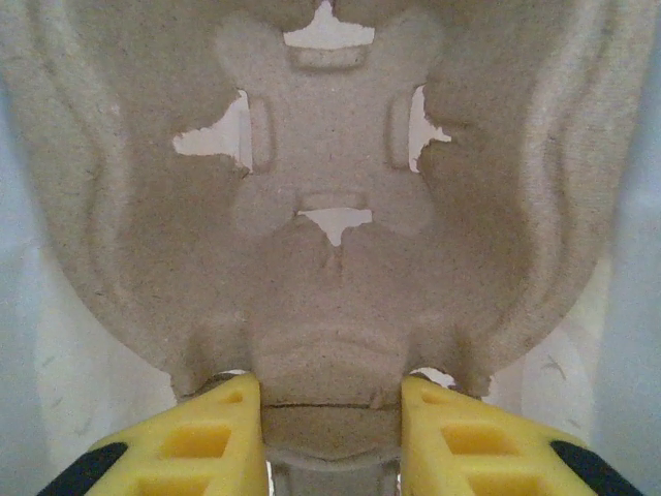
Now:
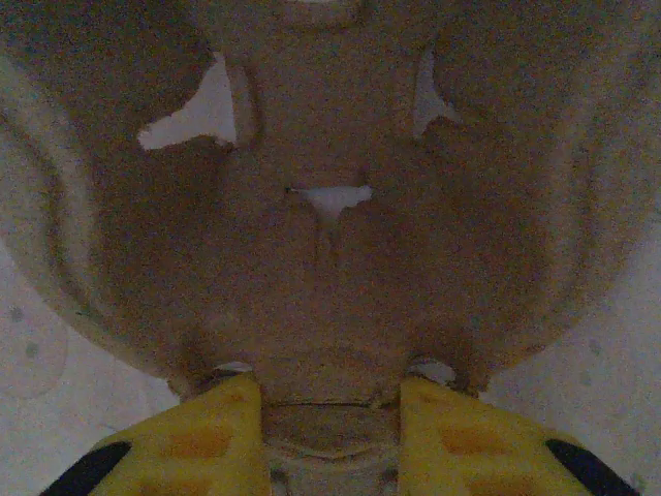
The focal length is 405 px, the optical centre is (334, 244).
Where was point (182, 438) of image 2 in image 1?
on the gripper
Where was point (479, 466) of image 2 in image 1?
on the gripper
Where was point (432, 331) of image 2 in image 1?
moved
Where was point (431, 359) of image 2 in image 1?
moved
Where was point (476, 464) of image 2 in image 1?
on the gripper
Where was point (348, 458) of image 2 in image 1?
moved
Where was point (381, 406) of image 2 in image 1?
moved
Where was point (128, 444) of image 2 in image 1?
on the gripper
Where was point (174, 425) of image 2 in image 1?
on the gripper
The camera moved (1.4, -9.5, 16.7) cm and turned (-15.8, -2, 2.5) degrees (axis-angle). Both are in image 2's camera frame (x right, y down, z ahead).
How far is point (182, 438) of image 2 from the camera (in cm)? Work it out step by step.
In image 1: it moves with the camera, so can't triangulate
Estimated depth ≈ 6.9 cm
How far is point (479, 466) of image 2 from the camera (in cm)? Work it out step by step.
In image 1: it moves with the camera, so can't triangulate
Estimated depth ≈ 5.8 cm
